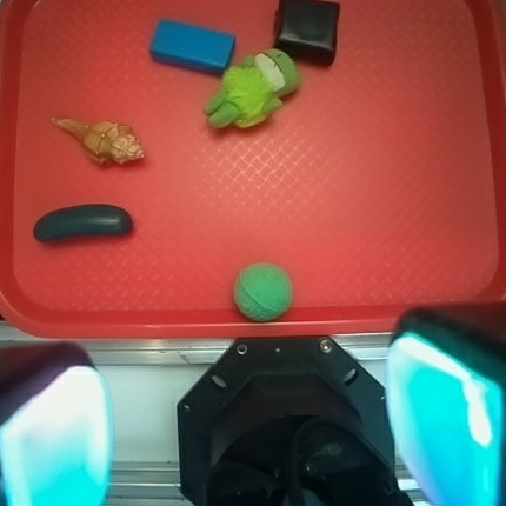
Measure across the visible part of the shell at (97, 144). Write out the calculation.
True size ~ 2.9 cm
Edge pixels: (96, 162), (99, 122)
Size in the image = sqrt((99 - 96)**2 + (162 - 122)**2) = 40 px
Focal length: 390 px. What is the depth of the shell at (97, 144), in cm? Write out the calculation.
Distance = focal length * true size / size in the image = 390 * 2.9 / 40 = 28.3 cm
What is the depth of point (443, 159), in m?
0.30
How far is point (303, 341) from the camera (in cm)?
27.7
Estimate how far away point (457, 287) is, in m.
0.30
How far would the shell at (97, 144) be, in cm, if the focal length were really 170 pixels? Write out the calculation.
Distance = focal length * true size / size in the image = 170 * 2.9 / 40 = 12.3 cm
